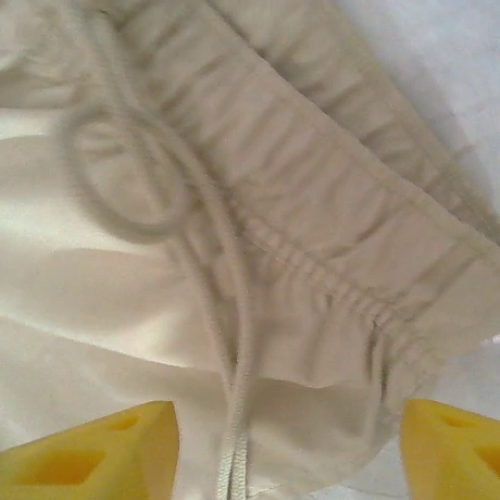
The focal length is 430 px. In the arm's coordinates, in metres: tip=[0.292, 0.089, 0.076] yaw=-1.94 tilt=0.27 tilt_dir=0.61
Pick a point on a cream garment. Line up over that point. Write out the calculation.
Cream garment: pixel (372, 283)
Where the gripper would land: (326, 312)
Offset right in the image ≈ 0.015 m
Offset up in the image ≈ 0.011 m
Image right, in the arm's axes = (cos(yaw), sin(yaw)) = (cos(-1.94), sin(-1.94)) = (-0.361, -0.933)
Image up, in the arm's axes = (-sin(yaw), cos(yaw)) = (0.933, -0.361)
Move = offset right * image right + offset up * image up = 0.015 * (-0.361, -0.933) + 0.011 * (0.933, -0.361) = (0.005, -0.018) m
Target = tip + move = (0.292, 0.089) + (0.005, -0.018) = (0.297, 0.071) m
Distance to move = sqrt(0.005^2 + (-0.018)^2) = 0.019 m
Lined up before moving (within 0.02 m)? 0.019 < 0.02, so yes
